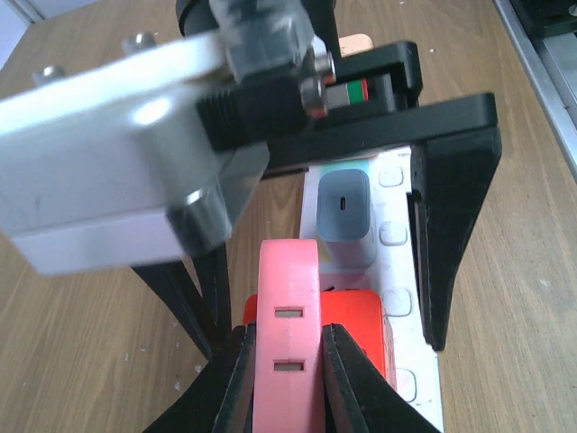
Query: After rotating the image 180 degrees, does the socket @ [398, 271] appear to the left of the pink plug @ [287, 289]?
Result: Yes
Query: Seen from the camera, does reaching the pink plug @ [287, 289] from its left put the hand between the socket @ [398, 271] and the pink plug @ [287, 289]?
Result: No
